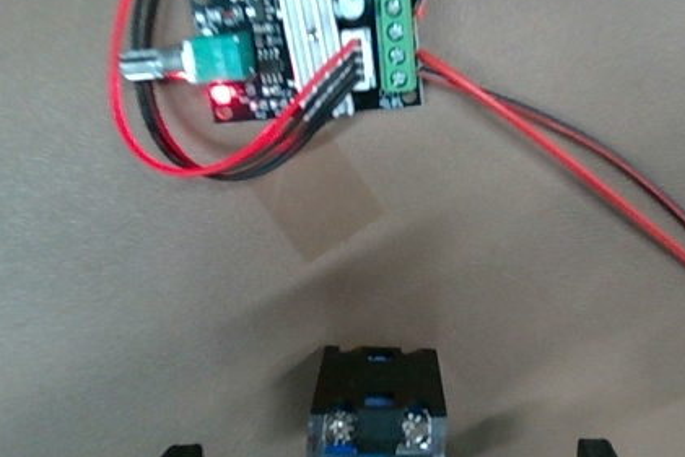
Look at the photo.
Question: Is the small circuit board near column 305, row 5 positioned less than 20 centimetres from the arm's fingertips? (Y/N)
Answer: Y

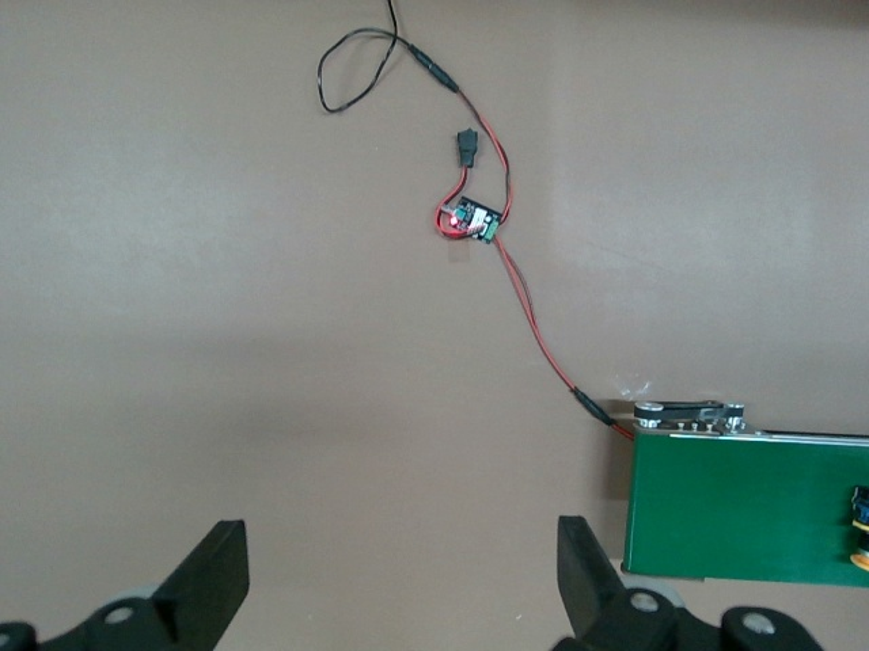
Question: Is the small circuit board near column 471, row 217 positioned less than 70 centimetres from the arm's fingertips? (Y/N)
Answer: Y

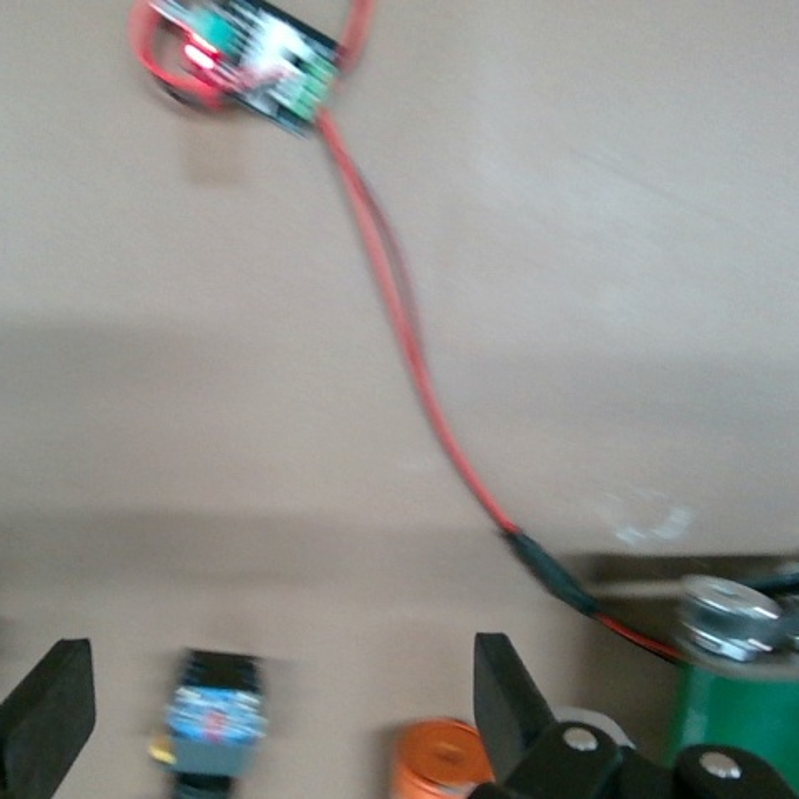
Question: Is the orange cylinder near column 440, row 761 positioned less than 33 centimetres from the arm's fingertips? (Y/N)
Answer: Y

